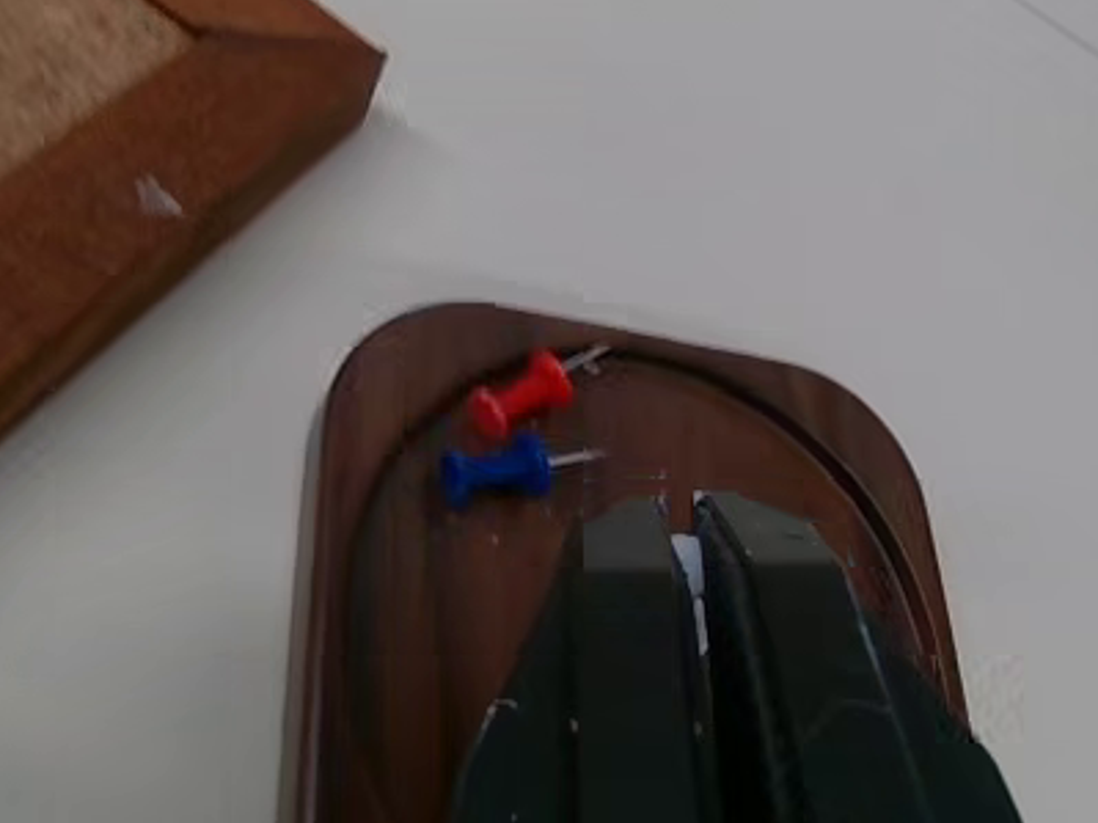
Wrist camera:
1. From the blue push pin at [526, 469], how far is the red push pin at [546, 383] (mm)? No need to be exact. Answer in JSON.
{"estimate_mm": 14}
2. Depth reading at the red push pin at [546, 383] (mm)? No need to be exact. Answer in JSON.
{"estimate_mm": 149}
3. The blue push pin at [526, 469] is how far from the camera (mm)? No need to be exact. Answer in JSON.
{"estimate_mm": 142}
